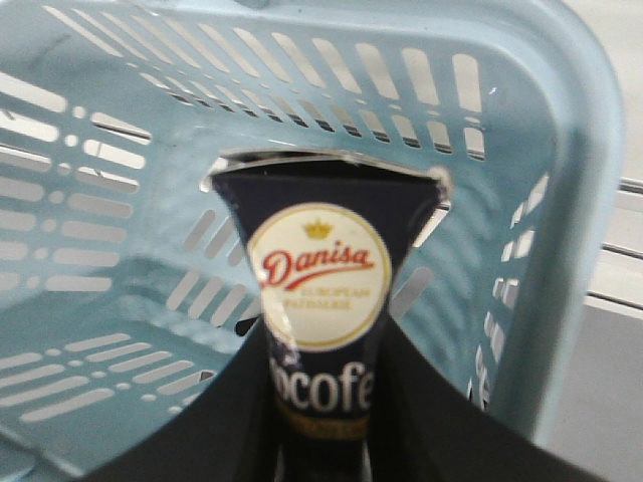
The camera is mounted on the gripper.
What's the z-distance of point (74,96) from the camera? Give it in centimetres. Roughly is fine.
From the lens, point (74,96) is about 28 centimetres away.
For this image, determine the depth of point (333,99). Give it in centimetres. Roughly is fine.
In this image, the depth of point (333,99) is roughly 23 centimetres.
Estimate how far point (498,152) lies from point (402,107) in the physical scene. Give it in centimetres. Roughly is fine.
The actual distance between point (402,107) and point (498,152) is close to 5 centimetres.
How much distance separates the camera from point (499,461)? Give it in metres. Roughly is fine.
The camera sees point (499,461) at a depth of 0.06 metres.
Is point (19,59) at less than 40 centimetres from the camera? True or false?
True
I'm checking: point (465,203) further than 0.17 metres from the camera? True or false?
True
